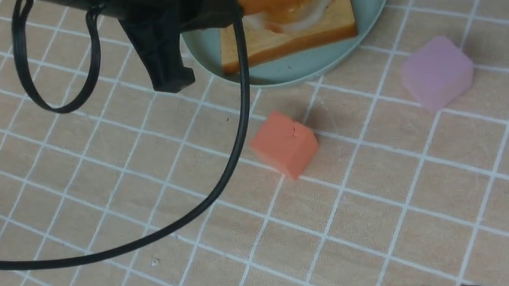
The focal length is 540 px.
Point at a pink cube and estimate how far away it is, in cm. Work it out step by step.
Pixel: (436, 70)
Edge pixels: (417, 51), (458, 96)
Size in pixels = sqrt((458 - 417)^2 + (96 - 51)^2) = 61 px
True size: about 4.5 cm
Distance = focal length * true size / size in pixels = 540 * 4.5 / 61 = 39.8 cm
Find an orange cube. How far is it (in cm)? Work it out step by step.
Pixel: (284, 144)
Edge pixels: (260, 129), (309, 160)
Size in pixels = sqrt((309 - 260)^2 + (160 - 129)^2) = 58 px
True size: about 4.7 cm
Distance = focal length * true size / size in pixels = 540 * 4.7 / 58 = 43.8 cm
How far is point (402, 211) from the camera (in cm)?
40.0
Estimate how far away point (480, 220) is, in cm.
38.0
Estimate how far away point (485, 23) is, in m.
0.420
